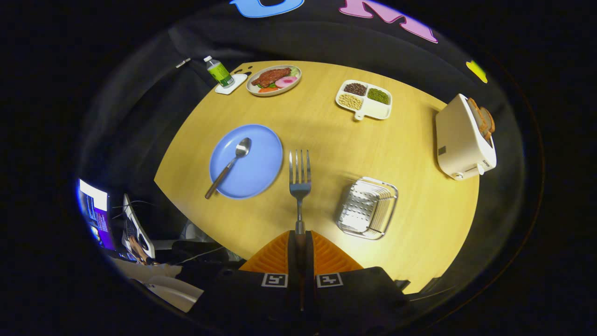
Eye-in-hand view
Tell me the distance between the camera and the bottle at (218,72). Answer in a sentence. The distance from the camera to the bottle at (218,72) is 0.396 m.
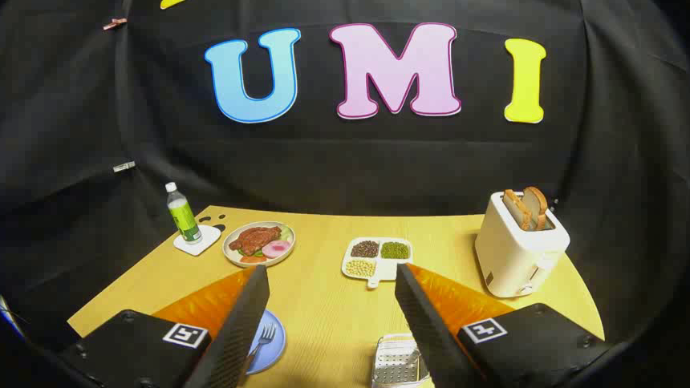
Tell me the distance between the camera and pixel (123,152). Answer in a sentence. The distance from the camera to pixel (123,152) is 0.828 m.
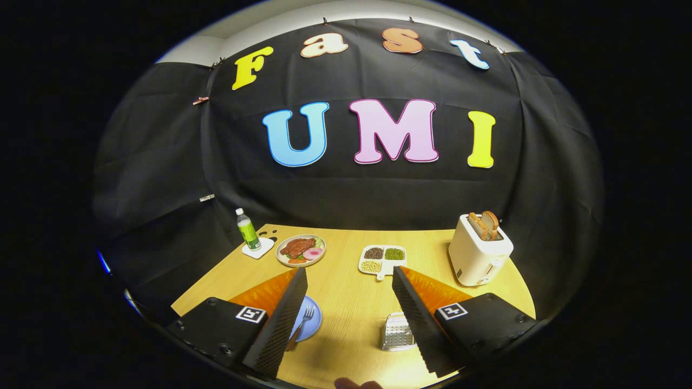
Tell me the distance between the camera and the light wooden table at (352,302). Answer in a sentence. The distance from the camera to the light wooden table at (352,302) is 0.417 m.
